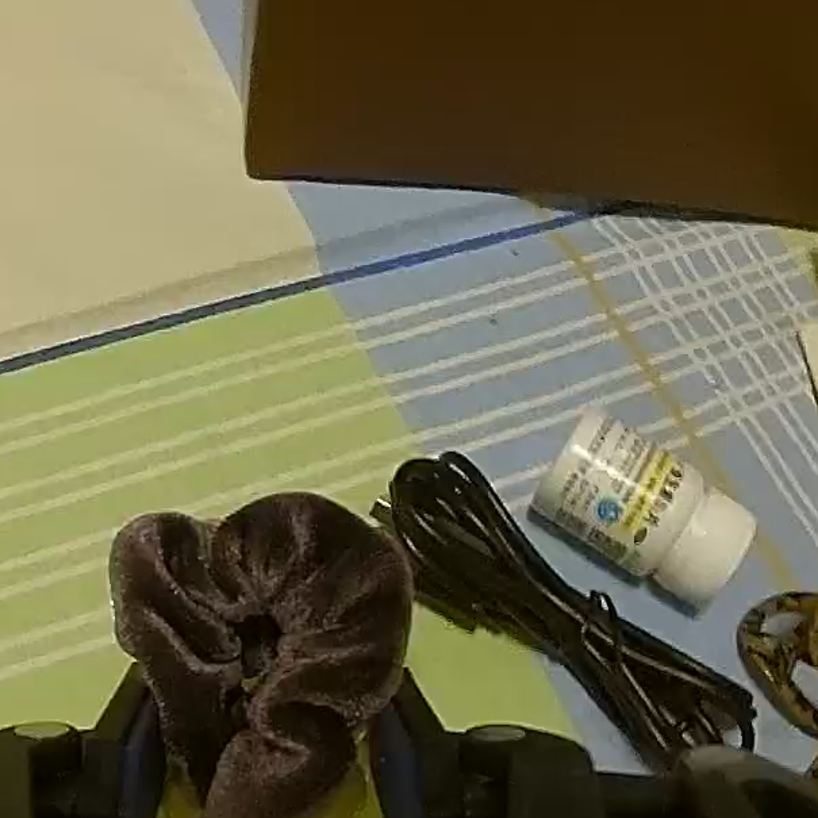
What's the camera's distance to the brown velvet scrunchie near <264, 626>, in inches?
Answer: The camera is 5.4 inches from the brown velvet scrunchie near <264, 626>.
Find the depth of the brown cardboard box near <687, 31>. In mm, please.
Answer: It's about 216 millimetres away.
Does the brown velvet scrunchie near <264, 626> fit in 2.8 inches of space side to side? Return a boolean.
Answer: True
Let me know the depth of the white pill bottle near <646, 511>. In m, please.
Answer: About 0.200 metres.
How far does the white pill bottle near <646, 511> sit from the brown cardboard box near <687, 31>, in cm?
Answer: Estimated: 11.8 centimetres.
